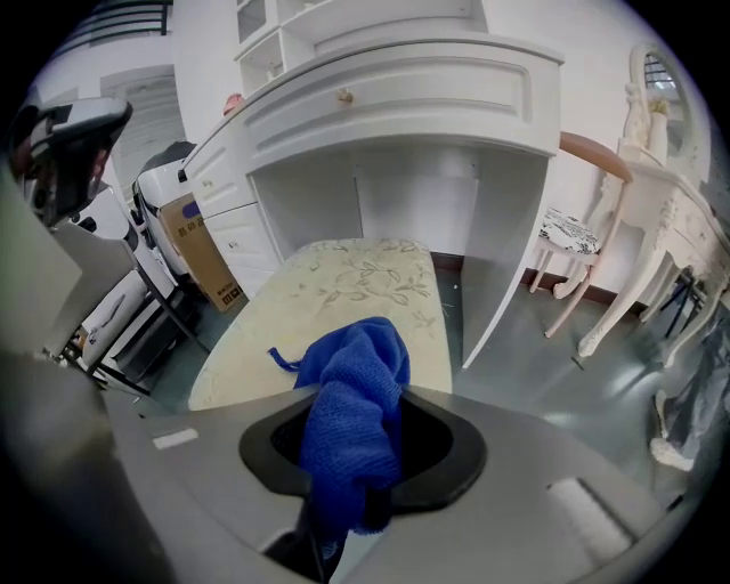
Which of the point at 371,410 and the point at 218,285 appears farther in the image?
the point at 218,285

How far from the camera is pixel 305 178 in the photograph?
487 mm

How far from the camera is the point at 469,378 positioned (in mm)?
492

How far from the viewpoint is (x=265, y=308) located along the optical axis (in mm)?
197

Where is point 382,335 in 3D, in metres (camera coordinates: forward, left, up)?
(0.103, -0.010, -0.024)

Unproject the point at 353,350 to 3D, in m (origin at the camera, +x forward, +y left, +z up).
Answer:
(0.088, 0.007, -0.029)

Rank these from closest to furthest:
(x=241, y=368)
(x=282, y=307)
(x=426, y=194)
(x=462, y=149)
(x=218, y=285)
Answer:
1. (x=241, y=368)
2. (x=282, y=307)
3. (x=462, y=149)
4. (x=426, y=194)
5. (x=218, y=285)

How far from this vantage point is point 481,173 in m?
0.52

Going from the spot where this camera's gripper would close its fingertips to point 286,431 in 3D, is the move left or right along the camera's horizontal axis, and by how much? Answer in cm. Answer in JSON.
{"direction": "left", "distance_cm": 2.4}

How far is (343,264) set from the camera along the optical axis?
0.789ft

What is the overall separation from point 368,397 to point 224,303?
117.8 centimetres

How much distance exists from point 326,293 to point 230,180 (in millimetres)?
467

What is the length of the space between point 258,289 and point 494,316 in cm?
82.8

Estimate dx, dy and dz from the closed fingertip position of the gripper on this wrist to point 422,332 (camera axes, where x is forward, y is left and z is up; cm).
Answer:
(4.1, -5.8, 2.0)

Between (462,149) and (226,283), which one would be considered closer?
(462,149)

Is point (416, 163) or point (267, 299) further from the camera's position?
point (416, 163)

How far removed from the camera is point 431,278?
20.5cm

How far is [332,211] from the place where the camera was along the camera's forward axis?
0.68 metres

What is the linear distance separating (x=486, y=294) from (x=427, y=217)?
0.54 meters

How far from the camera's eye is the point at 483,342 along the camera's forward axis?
1.343 ft

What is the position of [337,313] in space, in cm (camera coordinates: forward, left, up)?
(17.5, 3.0, -1.8)

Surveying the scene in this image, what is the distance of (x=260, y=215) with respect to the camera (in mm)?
395

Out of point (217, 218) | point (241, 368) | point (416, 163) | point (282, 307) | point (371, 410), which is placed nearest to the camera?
point (371, 410)

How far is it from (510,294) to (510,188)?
9.47 inches

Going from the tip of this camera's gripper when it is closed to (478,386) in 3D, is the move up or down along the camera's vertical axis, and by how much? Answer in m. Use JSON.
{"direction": "down", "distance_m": 0.243}

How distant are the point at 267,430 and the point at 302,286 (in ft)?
0.61

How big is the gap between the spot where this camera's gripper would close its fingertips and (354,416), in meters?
0.05
